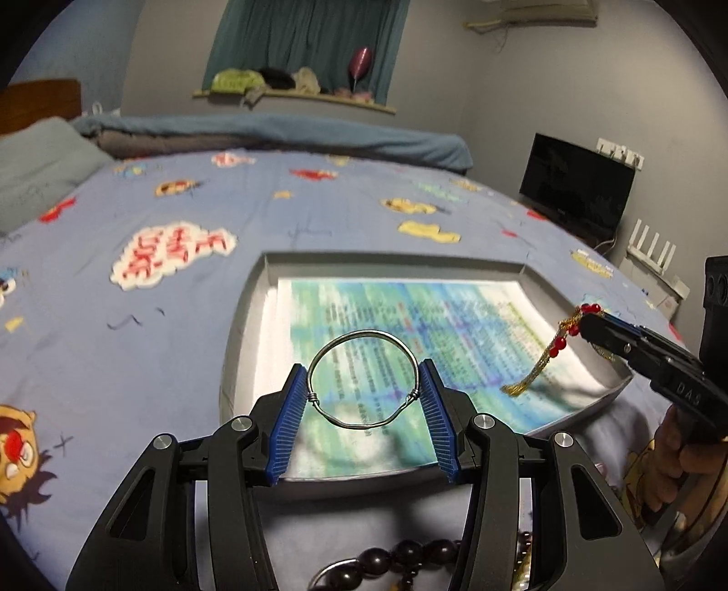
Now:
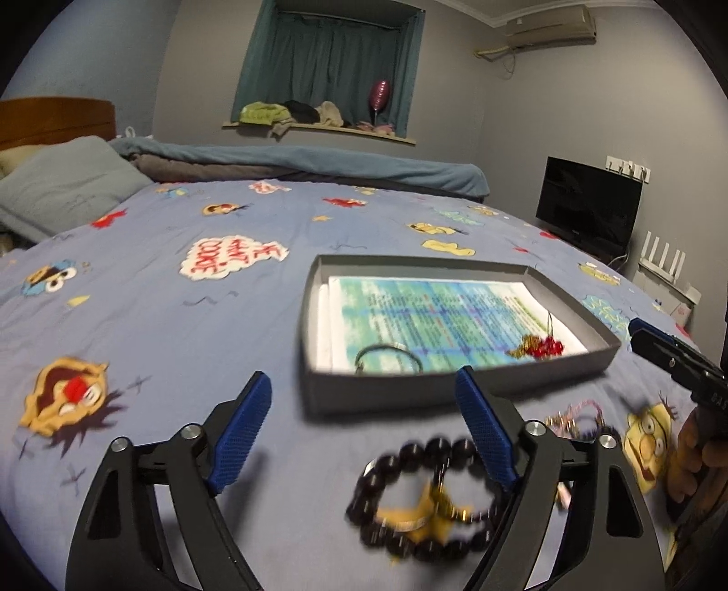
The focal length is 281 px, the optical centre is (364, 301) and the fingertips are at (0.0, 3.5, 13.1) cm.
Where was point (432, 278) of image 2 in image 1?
[410, 279]
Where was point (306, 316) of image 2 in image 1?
[236, 345]
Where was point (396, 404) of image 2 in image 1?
[355, 494]
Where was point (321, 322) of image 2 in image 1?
[262, 349]
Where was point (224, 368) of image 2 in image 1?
[149, 421]
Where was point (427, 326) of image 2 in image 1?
[401, 353]
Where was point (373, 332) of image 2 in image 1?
[329, 365]
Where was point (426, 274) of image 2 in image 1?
[401, 274]
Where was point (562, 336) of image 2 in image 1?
[564, 357]
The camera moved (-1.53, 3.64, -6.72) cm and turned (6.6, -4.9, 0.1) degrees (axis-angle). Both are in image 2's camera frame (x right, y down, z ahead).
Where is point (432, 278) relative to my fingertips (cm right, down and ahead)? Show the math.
In image 1: (410, 279)
Lens distortion: small
With the camera's turn undone = (410, 279) rotated by (-6.6, 4.9, -0.1) degrees = (435, 311)
Shift in y = 311 - 278 = 33 px
Pixels from centre = 311 - 301 = 10 px
Depth = (focal length * move down - pixels from centre * move ahead) / shift = (281 * 3.64 - 10 * (-6.72)) / 33 = (1022.84 - (-67.2)) / 33 = 1090.04 / 33 = 33.0 cm
Right of the camera ≈ 8.2 cm
Down from the camera ≈ -2.7 cm
From the fingertips = (right, down, depth) - fingertips = (8.2, -2.7, 33.0) - (0.0, 3.5, 13.1) = (8.2, -6.2, 19.9) cm
Would closing now pinch that exact spot? no
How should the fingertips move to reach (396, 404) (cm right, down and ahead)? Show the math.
In image 1: (355, 494)
Lens distortion: too large to triangulate
Depth by eye ≈ 16.4 cm
Right of the camera ≈ 2.0 cm
Down from the camera ≈ 6.4 cm
From the fingertips = (right, down, depth) - fingertips = (2.0, 6.4, 16.4) - (0.0, 3.5, 13.1) = (2.0, 2.9, 3.3) cm
Would closing now pinch that exact spot? no
